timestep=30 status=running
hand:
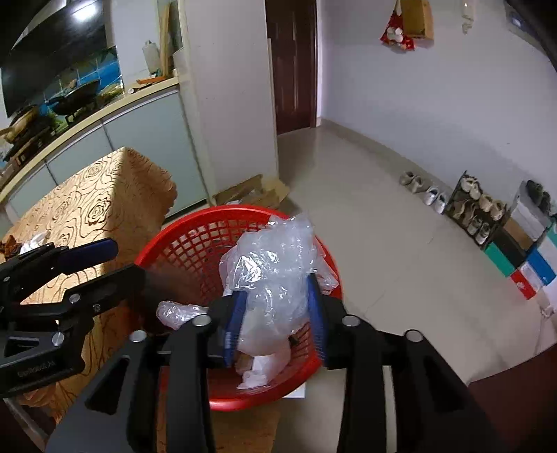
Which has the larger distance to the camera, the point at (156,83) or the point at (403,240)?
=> The point at (403,240)
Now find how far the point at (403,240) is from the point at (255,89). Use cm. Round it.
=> 101cm
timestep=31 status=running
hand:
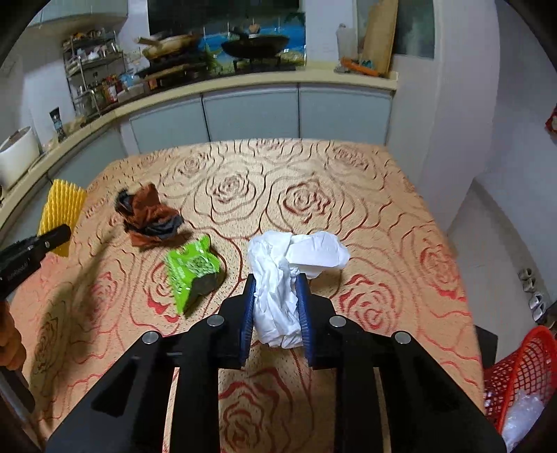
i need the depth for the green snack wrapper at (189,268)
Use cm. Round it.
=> 15cm
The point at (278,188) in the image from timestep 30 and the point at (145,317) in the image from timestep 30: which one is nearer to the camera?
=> The point at (145,317) in the image from timestep 30
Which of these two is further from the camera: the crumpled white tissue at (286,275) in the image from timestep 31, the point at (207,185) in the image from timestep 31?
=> The point at (207,185) in the image from timestep 31
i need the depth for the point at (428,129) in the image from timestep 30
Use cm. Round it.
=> 112cm
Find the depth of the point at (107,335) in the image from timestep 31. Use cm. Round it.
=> 13cm
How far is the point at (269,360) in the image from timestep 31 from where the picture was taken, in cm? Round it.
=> 13cm
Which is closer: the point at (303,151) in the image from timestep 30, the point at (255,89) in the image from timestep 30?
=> The point at (255,89) in the image from timestep 30
